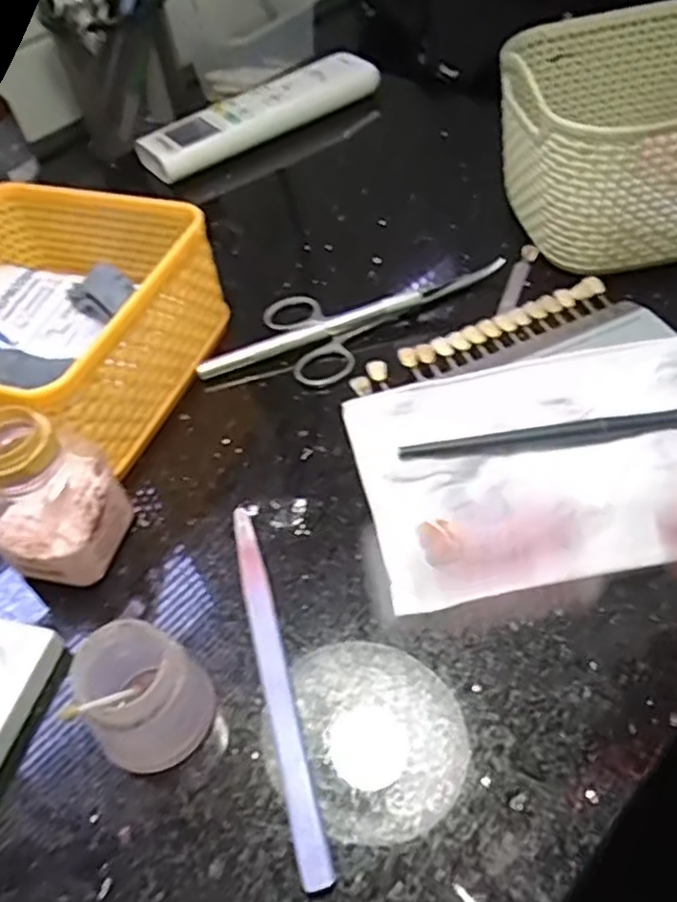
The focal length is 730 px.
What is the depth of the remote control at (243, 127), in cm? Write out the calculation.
Edges: (143, 166), (372, 64)
Actual size across the line of sight ≈ 17.4 cm
Size in the image = sqrt((372 - 143)^2 + (166 - 64)^2) = 251 px
Depth = focal length * actual size / size in the image = 730 * 17.4 / 251 = 50.6 cm
